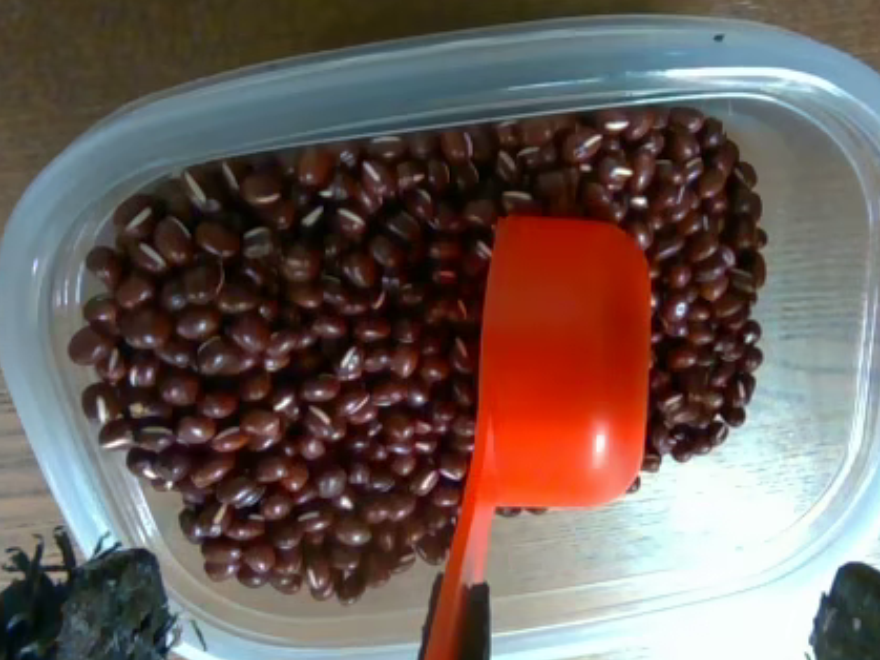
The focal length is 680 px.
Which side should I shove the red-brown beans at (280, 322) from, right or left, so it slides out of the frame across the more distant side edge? left
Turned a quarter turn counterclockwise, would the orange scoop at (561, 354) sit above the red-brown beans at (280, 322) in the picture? yes
